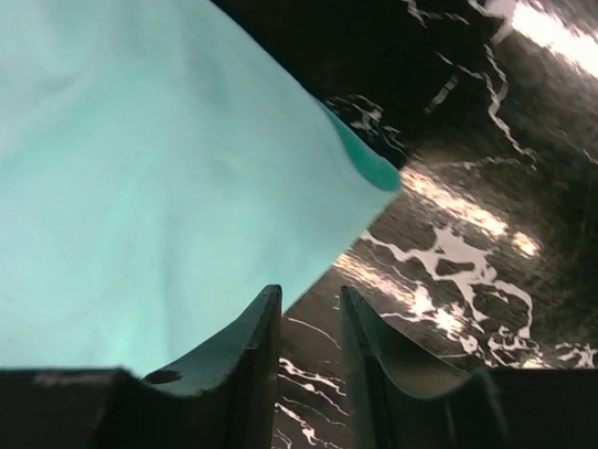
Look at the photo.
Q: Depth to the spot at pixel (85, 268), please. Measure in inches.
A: 11.1 inches.
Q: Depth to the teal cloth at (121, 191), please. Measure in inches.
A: 9.2 inches.
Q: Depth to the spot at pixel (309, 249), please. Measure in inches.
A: 8.4 inches.
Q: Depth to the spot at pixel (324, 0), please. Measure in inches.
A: 6.1 inches.
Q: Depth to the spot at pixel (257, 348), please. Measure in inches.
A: 3.6 inches.
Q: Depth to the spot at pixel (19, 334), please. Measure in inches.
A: 14.4 inches.
